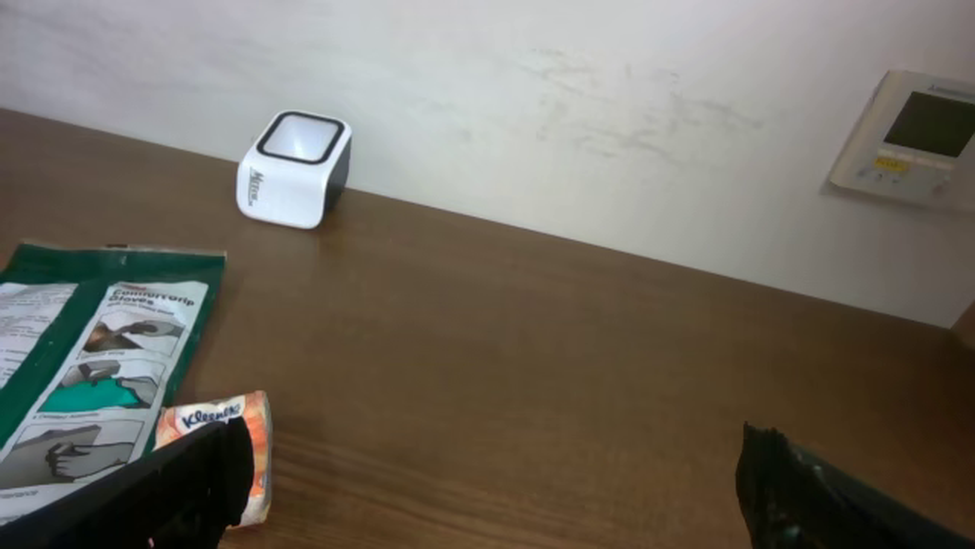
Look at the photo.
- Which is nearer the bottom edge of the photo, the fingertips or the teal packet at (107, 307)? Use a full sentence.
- The fingertips are nearer the bottom of the photo than the teal packet at (107, 307).
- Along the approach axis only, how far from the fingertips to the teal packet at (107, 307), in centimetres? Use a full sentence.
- To be level with the teal packet at (107, 307), the gripper must still advance 22.1 cm.
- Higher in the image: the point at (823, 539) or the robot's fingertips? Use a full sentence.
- In the image, the robot's fingertips appear higher than the point at (823, 539).
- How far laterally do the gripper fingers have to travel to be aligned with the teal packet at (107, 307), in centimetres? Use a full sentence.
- The lateral move that lines the hand up with the teal packet at (107, 307) is 25.8 cm left.
